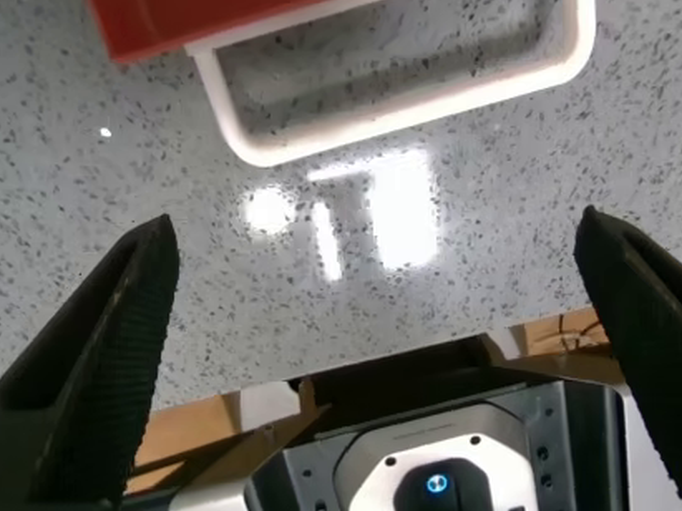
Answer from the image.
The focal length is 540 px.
[request] What's the as-the-crow-flies distance from the spot at (45,67) to the handle at pixel (395,115)?
[reply] ~14 cm
[request] Can you tell how far the handle at pixel (395,115) is from the camera?
[reply] ~21 cm
[request] Tell me whether the spot at (234,125) is closer to the camera than the spot at (206,158). Yes or no?
[reply] yes
[request] The spot at (578,422) — depth?
[reply] ~38 cm
[request] Farther one, the spot at (631,465) or the spot at (589,90)?
[reply] the spot at (631,465)
[request] depth from camera for the spot at (488,453)
[reply] ~37 cm
[request] Depth estimate for the spot at (45,67), please.
[reply] ~22 cm
